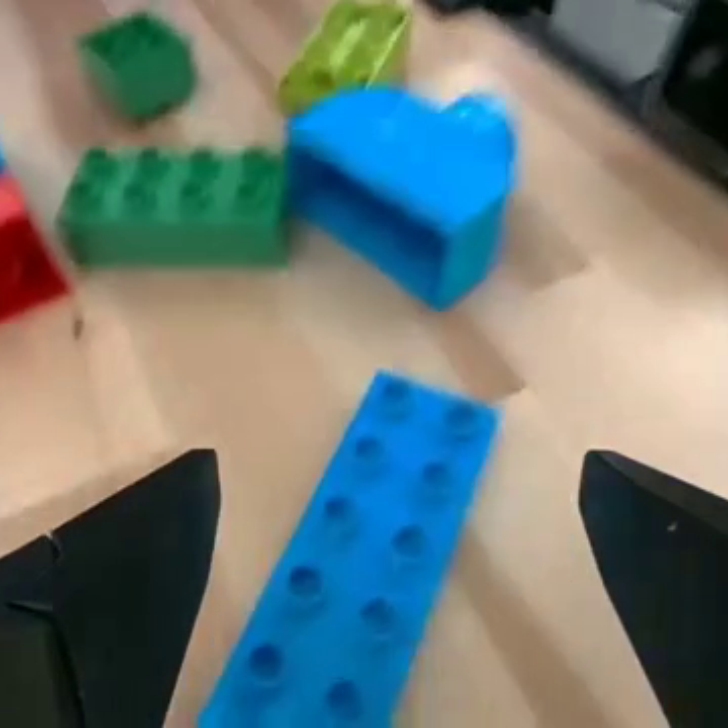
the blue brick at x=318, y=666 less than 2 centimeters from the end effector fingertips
no

